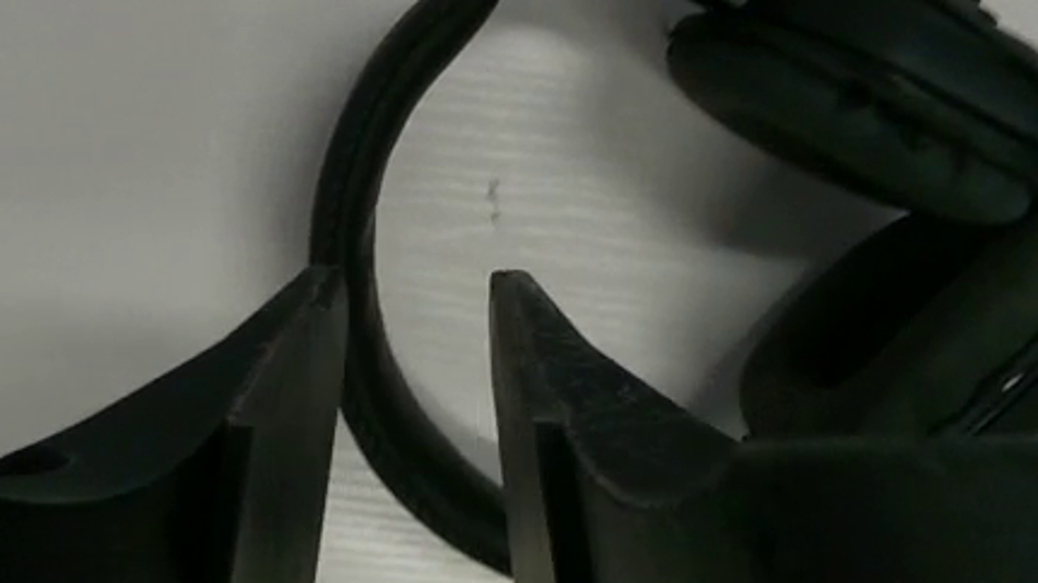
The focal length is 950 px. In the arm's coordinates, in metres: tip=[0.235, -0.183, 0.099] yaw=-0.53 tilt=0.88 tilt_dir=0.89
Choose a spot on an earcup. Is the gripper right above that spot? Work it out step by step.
Earcup: pixel (935, 316)
Spot straight below the gripper: (366, 243)
Offset right in the image ≈ 0.118 m
Offset up in the image ≈ -0.015 m
Image right, in the arm's axes = (cos(yaw), sin(yaw)) = (cos(-0.53), sin(-0.53)) = (0.863, -0.506)
Image up, in the arm's axes = (-sin(yaw), cos(yaw)) = (0.506, 0.863)
Move = offset right × image right + offset up × image up = 0.118 × (0.863, -0.506) + (-0.015) × (0.506, 0.863) = (0.094, -0.073) m
New position = tip + move = (0.235, -0.183) + (0.094, -0.073) = (0.329, -0.256) m
Distance to move = √(0.094² + (-0.073)²) = 0.119 m
Lined up (within 0.02 m)? 0.119 ≥ 0.02, so no
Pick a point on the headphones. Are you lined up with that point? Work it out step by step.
Headphones: pixel (860, 63)
Spot straight below the gripper: (366, 243)
Offset right in the image ≈ 0.096 m
Offset up in the image ≈ 0.038 m
Image right, in the arm's axes = (cos(yaw), sin(yaw)) = (cos(-0.53), sin(-0.53)) = (0.863, -0.506)
Image up, in the arm's axes = (-sin(yaw), cos(yaw)) = (0.506, 0.863)
Move = offset right × image right + offset up × image up = 0.096 × (0.863, -0.506) + 0.038 × (0.506, 0.863) = (0.102, -0.016) m
New position = tip + move = (0.235, -0.183) + (0.102, -0.016) = (0.337, -0.199) m
Distance to move = √(0.102² + (-0.016)²) = 0.103 m
Lined up (within 0.02 m)? 0.103 ≥ 0.02, so no
